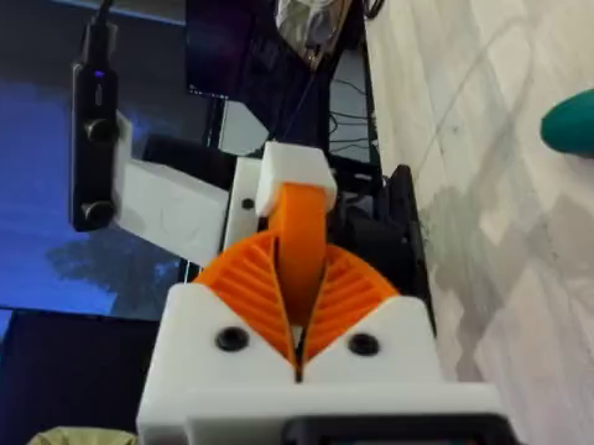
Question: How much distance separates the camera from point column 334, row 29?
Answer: 127.7 cm

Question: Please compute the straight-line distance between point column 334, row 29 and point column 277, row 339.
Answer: 130.0 cm

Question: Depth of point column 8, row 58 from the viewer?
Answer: 268.2 cm

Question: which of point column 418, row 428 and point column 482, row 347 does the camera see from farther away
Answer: point column 482, row 347

